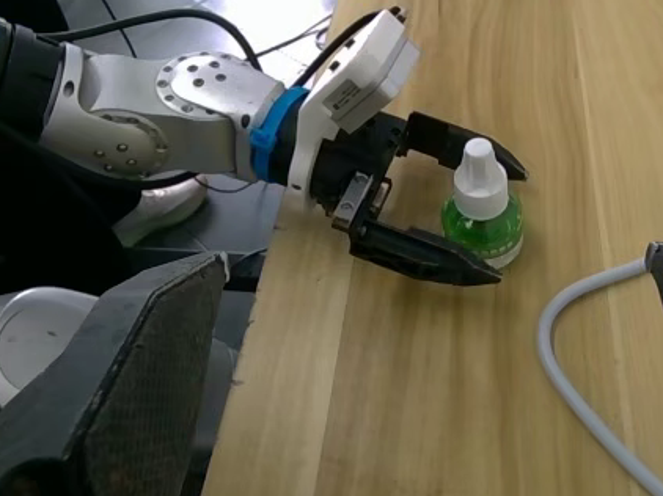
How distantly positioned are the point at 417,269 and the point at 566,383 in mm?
92

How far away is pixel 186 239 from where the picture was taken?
120.6 cm

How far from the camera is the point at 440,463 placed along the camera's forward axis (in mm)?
294

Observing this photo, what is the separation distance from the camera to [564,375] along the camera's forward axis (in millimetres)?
299

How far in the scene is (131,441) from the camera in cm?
7.1

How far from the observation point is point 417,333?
33.5 cm

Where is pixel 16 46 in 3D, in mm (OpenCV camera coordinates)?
(-160, -103, 318)

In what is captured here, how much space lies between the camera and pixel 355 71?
0.276m

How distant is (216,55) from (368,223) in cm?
13.4

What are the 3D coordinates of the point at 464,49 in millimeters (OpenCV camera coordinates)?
(101, -151, 453)

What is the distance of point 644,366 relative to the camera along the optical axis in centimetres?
29.2

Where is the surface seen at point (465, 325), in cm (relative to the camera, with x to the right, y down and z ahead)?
(7.2, 4.2, 33.0)

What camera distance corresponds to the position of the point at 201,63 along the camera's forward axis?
347 millimetres

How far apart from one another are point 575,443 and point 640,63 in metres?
0.271

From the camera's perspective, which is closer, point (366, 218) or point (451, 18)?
point (366, 218)

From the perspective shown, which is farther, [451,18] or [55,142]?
[451,18]

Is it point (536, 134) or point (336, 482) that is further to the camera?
point (536, 134)

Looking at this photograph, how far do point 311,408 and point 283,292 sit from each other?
73 mm

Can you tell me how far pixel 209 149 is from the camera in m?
0.346

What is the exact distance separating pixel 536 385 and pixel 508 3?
1.037 feet

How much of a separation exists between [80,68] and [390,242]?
7.39 inches
